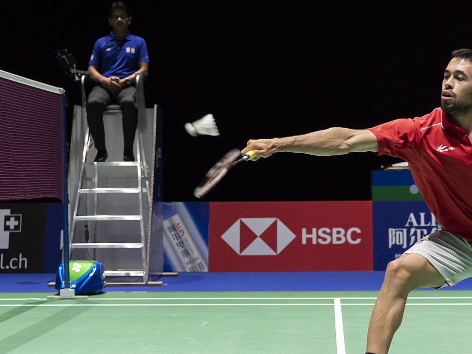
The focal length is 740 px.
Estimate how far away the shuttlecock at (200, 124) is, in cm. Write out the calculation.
Edges: (184, 127), (217, 127)
Real size ~ 14.7 cm
Apparent size = 217 - 184 = 33 px
Distance = focal length * real size / apparent size = 740 * 14.7 / 33 = 329.6 cm
